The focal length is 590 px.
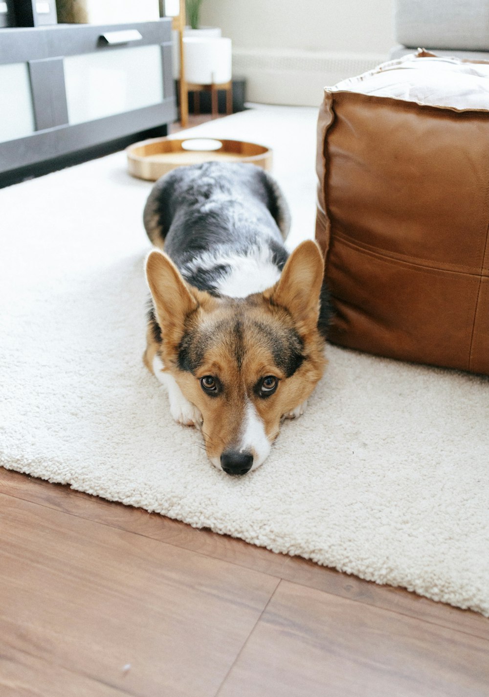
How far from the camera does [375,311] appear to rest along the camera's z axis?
6.96ft

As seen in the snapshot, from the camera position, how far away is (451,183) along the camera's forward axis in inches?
71.1

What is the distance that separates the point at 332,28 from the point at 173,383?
6724mm

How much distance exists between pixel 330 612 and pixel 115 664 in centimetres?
44

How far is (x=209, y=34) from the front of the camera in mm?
6895

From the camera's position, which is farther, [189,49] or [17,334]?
[189,49]

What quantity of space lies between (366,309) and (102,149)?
3.97 meters

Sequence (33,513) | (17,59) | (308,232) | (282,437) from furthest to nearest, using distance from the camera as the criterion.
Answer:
(17,59), (308,232), (282,437), (33,513)

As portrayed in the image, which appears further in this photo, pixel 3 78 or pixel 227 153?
pixel 227 153

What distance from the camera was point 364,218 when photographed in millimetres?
2012

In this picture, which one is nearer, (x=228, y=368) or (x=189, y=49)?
(x=228, y=368)

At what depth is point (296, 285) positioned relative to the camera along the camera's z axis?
1.76 meters

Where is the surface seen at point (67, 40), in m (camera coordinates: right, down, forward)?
(-1.27, -2.22, 4.28)

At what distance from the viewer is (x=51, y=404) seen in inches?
75.5

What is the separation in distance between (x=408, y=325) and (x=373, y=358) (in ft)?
0.74

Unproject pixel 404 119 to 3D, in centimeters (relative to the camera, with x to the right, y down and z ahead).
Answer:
(50, -72, 187)

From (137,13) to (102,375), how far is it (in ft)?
13.8

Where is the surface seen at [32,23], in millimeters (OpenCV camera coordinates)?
(-1452, -2230, 4074)

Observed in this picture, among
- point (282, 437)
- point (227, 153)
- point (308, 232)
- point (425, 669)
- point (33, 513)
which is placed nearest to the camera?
point (425, 669)

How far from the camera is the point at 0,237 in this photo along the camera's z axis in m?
3.33

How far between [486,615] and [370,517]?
1.10ft

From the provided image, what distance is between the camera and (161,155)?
459cm

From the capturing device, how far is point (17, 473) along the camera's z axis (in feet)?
5.40
